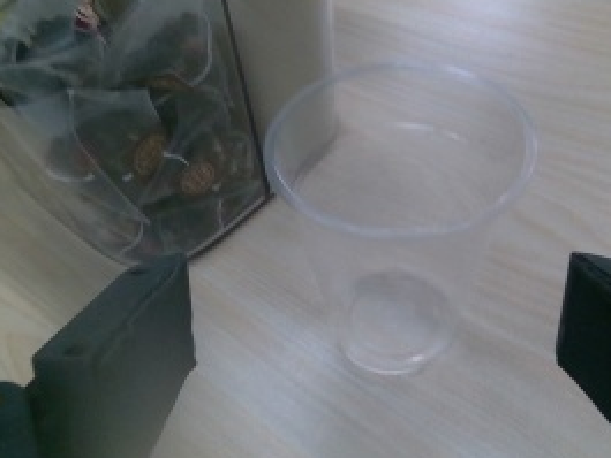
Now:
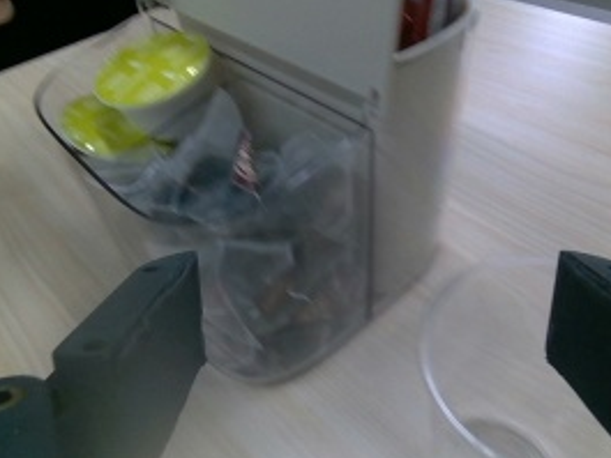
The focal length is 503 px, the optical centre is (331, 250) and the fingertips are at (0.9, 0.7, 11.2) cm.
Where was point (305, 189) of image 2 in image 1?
[153, 29]
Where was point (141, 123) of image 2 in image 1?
out of view
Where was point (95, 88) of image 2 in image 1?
out of view
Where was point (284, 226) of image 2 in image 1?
[138, 72]
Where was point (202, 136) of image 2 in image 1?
out of view
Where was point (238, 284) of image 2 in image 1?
[101, 142]
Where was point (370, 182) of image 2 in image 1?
[229, 26]
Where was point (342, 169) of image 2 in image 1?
[190, 5]
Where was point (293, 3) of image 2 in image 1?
out of view
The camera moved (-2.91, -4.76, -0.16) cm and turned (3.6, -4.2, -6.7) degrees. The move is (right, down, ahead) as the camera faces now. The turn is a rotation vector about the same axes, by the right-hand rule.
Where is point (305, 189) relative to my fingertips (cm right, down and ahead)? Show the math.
Match in image 1: (153, 29)
Lens distortion: small
Without the rotation = (153, 29) rotated by (-3.6, 4.2, 6.7) degrees = (221, 54)
Shift in y = 54 - 189 = -135 px
Pixels from centre = 54 - 250 = -196 px
Depth = (focal length · move down - pixels from centre · move ahead) / shift = (503 · (-4.76) - (-196) · (-0.16)) / (-135) = (-2394.28 - 31.36) / (-135) = -2425.64 / (-135) = 18.0 cm
Right of the camera = (x - centre x) · depth / focal length = (305 - 331) · 18.0 / 503 = -0.9 cm
Down from the camera = (y - centre y) · depth / focal length = (189 - 250) · 18.0 / 503 = -2.2 cm
From the fingertips = (right, down, depth) - fingertips = (-0.9, -2.2, 18.0) - (0.9, 0.7, 11.2) = (-1.8, -2.9, 6.8) cm
Would closing now pinch that exact spot? no
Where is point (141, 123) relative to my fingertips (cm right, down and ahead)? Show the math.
Match in image 1: out of view, so can't triangulate
Depth by eye ≈ 21.6 cm
Right of the camera = (x - centre x) · depth / focal length = (141 - 331) · 21.6 / 503 = -8.2 cm
Down from the camera = (y - centre y) · depth / focal length = (123 - 250) · 21.6 / 503 = -5.5 cm
From the fingertips = (right, down, depth) - fingertips = (-8.2, -5.5, 21.6) - (0.9, 0.7, 11.2) = (-9.1, -6.2, 10.4) cm
Would closing now pinch that exact spot? no
